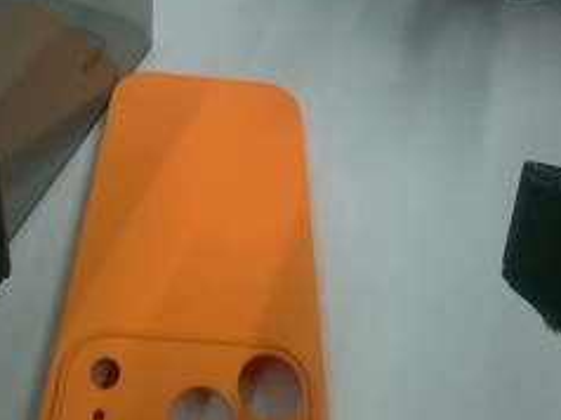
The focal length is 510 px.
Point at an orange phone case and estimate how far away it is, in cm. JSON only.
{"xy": [187, 345], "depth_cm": 14.0}
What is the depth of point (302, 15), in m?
0.26
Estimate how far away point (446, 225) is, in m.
0.19
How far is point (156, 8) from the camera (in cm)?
25.4
